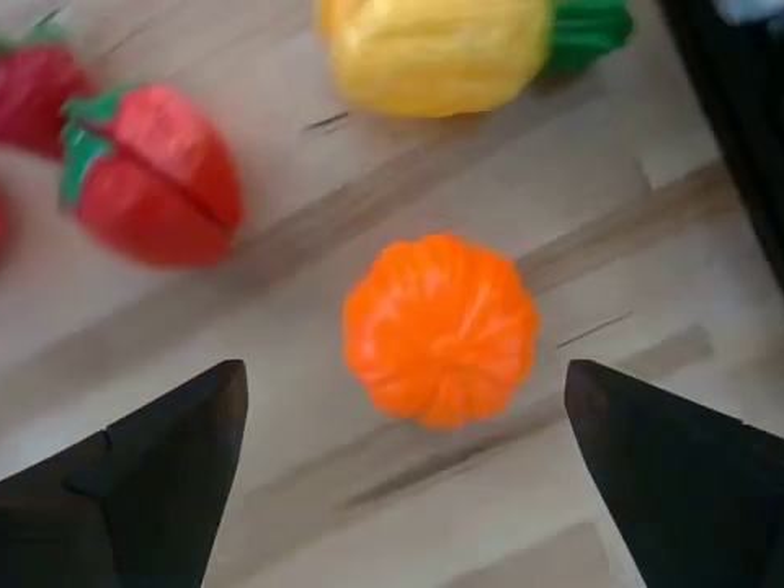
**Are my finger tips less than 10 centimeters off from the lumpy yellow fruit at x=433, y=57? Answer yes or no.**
Yes

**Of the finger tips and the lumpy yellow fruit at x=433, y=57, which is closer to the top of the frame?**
The lumpy yellow fruit at x=433, y=57

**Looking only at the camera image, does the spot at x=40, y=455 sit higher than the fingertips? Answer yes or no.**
No

